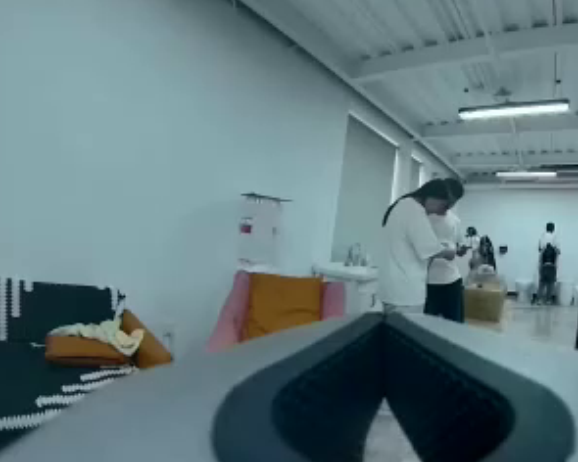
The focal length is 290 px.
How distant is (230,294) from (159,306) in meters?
0.581

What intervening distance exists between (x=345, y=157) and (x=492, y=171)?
117.54 inches

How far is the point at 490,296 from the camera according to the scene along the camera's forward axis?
3.548 meters

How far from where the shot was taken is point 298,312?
1.549 metres

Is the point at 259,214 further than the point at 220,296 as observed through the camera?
No

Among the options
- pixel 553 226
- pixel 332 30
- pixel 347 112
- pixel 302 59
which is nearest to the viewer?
pixel 332 30

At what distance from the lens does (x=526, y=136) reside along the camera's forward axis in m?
3.191

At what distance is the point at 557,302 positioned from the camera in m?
3.938

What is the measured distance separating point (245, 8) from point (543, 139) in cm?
432.7

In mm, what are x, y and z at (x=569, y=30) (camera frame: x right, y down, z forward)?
(1951, -1401, 1166)

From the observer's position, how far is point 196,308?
2.082 metres

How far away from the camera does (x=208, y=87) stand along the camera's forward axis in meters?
1.927

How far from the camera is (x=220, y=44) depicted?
1911 mm

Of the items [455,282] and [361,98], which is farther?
[361,98]

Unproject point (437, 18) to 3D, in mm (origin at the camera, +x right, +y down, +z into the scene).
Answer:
(1068, -1622, 1679)

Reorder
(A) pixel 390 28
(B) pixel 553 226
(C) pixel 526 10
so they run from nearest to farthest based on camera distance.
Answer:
(C) pixel 526 10 < (A) pixel 390 28 < (B) pixel 553 226

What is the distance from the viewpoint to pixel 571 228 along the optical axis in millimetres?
3582

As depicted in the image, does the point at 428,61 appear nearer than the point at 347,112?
Yes

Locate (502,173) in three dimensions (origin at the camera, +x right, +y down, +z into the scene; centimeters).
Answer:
(352.3, -86.1, 401.5)

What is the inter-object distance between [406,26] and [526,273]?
468.1 cm

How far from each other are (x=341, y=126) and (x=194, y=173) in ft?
5.378

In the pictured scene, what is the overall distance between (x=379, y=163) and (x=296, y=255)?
1.886 m

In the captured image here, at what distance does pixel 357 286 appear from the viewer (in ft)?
8.246
